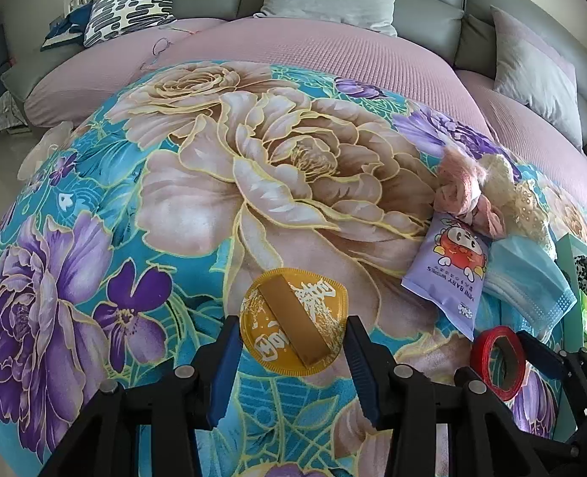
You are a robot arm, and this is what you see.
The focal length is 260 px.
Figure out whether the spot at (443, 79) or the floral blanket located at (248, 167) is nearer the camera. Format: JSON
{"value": "floral blanket located at (248, 167)"}
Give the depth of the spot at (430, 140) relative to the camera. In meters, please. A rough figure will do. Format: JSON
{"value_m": 0.26}
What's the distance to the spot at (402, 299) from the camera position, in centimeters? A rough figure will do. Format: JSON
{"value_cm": 16}
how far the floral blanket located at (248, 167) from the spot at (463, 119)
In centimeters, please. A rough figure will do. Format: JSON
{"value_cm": 37}
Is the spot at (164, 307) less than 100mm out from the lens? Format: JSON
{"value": false}
